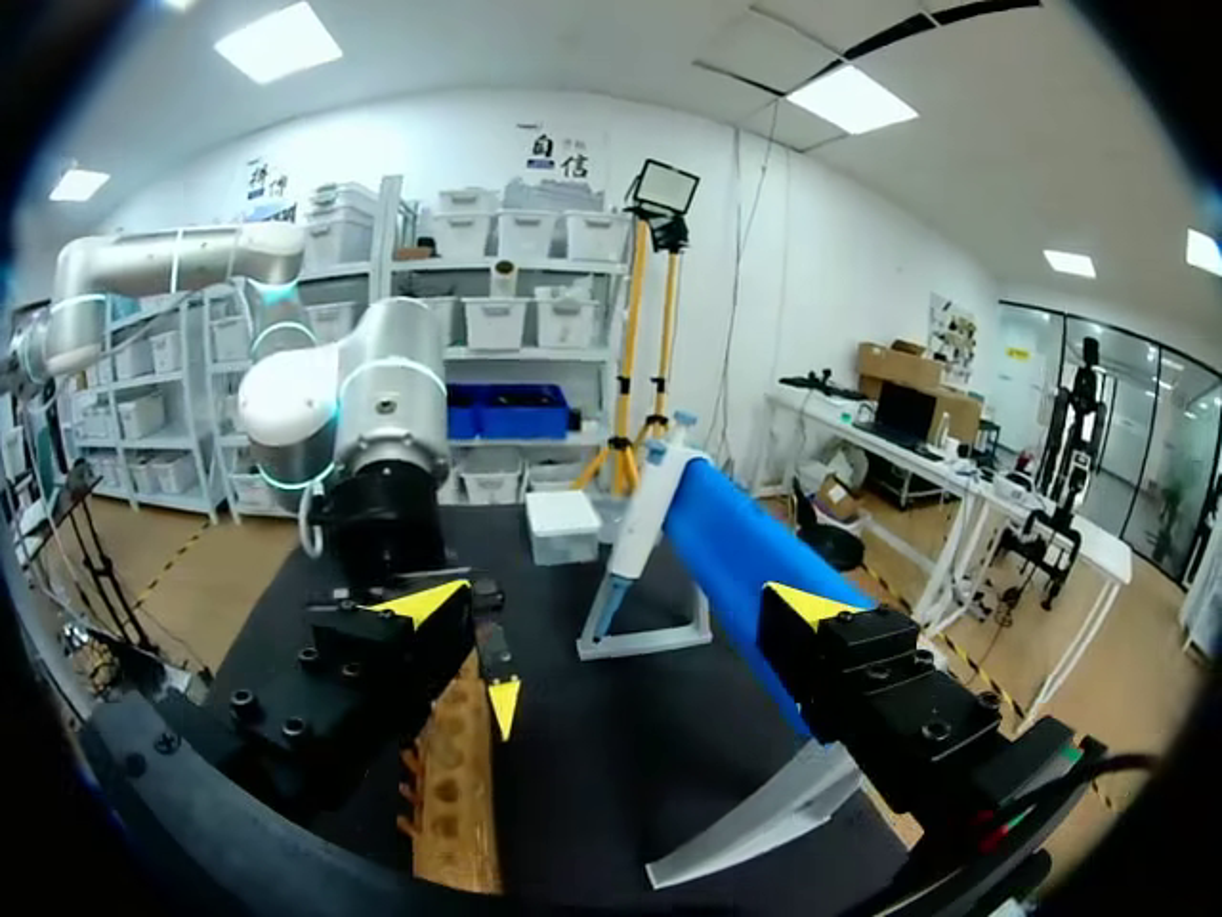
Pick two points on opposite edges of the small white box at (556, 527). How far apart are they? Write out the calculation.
Physical span ≈ 10.6 cm
Edges: (529, 529), (599, 526)
Span in pixels = √((599 − 529)² + (529 − 526)²) = 70 px
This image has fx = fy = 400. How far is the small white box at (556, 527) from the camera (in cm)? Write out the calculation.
Distance = focal length × physical span ÷ span in pixels = 400 × 10.6 ÷ 70 = 60.6 cm
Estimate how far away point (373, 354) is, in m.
0.279
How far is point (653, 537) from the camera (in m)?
0.322
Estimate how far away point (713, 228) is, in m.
2.291
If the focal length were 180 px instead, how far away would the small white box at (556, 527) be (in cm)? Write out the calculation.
Distance = focal length × physical span ÷ span in pixels = 180 × 10.6 ÷ 70 = 27.3 cm
